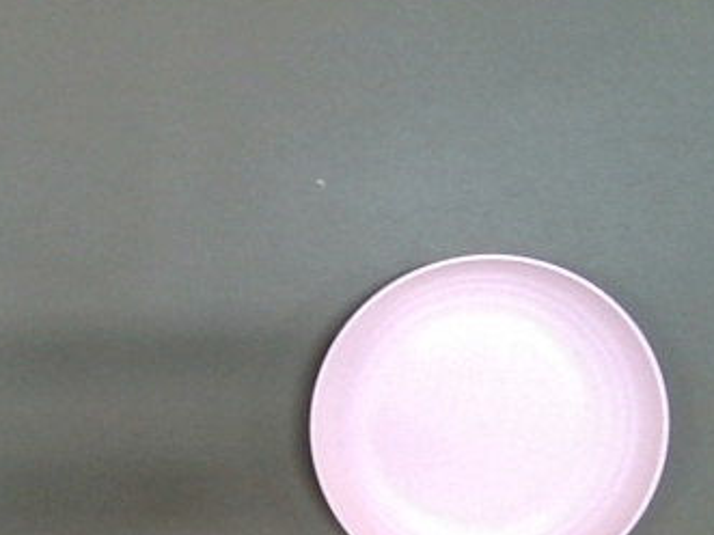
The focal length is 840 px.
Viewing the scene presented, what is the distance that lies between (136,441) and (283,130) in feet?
0.680

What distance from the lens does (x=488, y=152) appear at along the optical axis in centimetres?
50.3

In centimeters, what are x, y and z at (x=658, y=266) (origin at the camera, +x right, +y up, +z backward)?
(16.8, -0.1, -50.4)

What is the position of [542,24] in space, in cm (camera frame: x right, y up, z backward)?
(10.1, 13.4, -50.5)

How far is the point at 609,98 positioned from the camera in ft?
1.658

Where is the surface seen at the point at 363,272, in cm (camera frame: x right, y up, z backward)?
(0.2, -0.4, -50.0)

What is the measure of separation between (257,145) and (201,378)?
143 mm

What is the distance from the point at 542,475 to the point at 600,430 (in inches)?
1.62

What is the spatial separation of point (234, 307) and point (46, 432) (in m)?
0.143

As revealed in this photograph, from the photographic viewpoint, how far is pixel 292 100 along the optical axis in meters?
0.501

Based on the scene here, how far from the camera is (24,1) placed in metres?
0.498

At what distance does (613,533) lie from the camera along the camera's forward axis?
482mm

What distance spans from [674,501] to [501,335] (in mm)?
141

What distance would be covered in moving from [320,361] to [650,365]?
182 mm

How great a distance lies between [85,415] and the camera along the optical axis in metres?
0.495

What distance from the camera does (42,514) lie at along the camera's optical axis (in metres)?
0.493

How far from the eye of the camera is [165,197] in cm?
49.8

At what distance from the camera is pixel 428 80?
1.650 ft
